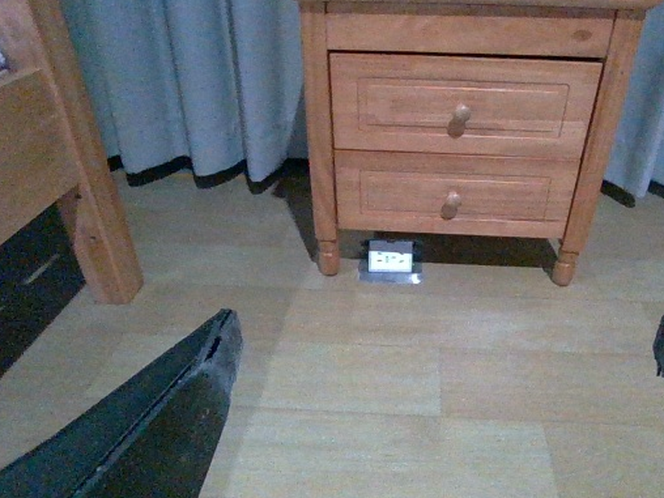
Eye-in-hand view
For my lab report, what is the width of the drawer seen at (409, 103)? I need it in centimeters. Answer in JSON.
=> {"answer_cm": 13.5}
If you measured the drawer seen at (409, 103) with a tape, what would you get along its longest side? I need it in centimeters. Answer in JSON.
=> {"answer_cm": 36.2}
Depth of the nightstand seen at (465, 81) from the viewer? I need it in centimeters. Answer in JSON.
=> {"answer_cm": 71.6}
